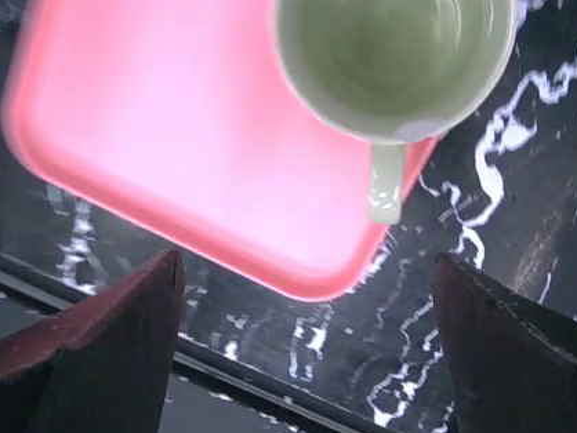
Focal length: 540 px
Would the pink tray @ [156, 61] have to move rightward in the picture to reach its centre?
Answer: Yes.
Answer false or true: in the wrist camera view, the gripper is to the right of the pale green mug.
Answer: False.
